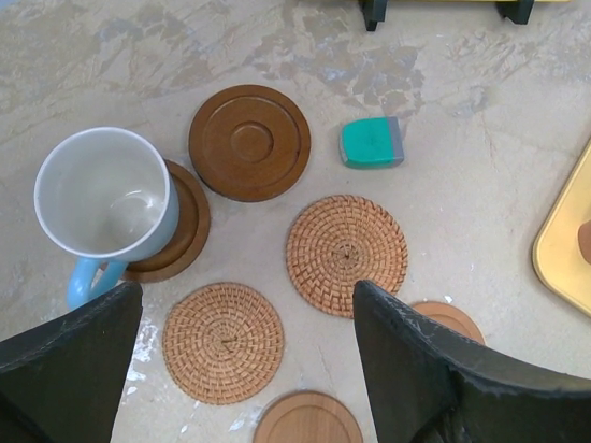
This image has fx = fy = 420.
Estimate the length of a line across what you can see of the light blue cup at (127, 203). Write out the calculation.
Actual span ~ 8.0 cm
Edges: (45, 232), (174, 187)
Span in pixels = sqrt((174 - 45)**2 + (232 - 187)**2) = 137 px
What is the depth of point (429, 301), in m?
0.365
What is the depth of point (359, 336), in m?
0.139
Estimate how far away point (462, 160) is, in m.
0.396
